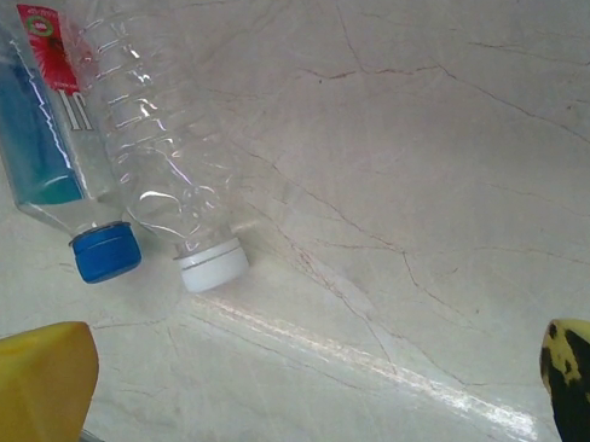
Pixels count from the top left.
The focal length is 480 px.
Question: From the camera's view, does the blue cap at 106,250 add to the count of things on the gripper's left side?
Options: no | yes
Answer: yes

Question: If a visual-servo error is the blue cap at 106,250's pixel position minus the white cap at 209,268's, does the x part of that error point right or left?
Options: right | left
Answer: left

Question: Turning the photo upside down by flipping it top to bottom, on which side would the blue-labelled bottle at 51,146 appear, right or left?
Options: right | left
Answer: left

Question: To carry something from the white cap at 209,268 over to the blue-labelled bottle at 51,146, which direction in the camera image does the arm travel, right or left?
Options: left | right
Answer: left

